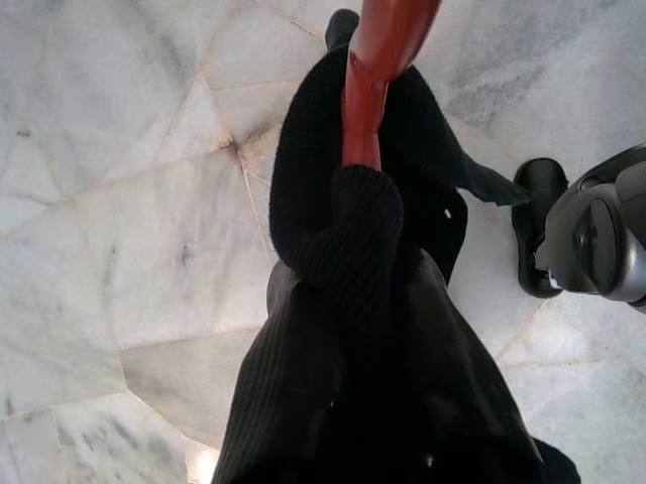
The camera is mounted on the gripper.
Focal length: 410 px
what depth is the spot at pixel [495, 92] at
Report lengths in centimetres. 59.5 cm
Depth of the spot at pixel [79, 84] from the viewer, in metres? 0.746 m
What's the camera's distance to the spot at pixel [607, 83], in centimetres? 55.8 cm
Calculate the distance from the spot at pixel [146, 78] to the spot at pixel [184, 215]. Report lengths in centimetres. 24.8 cm
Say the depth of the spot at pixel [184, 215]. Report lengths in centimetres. 72.5 cm
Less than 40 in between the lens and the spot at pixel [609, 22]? yes
